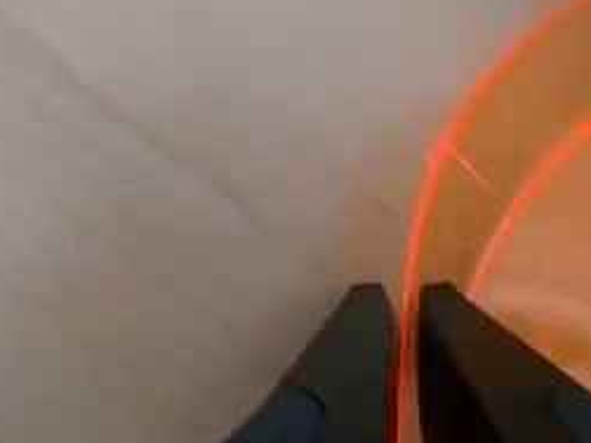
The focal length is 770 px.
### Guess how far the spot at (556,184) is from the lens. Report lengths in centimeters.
12.8 cm

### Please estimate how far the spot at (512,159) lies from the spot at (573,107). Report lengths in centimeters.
1.5 cm

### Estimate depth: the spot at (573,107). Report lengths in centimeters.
13.1 cm

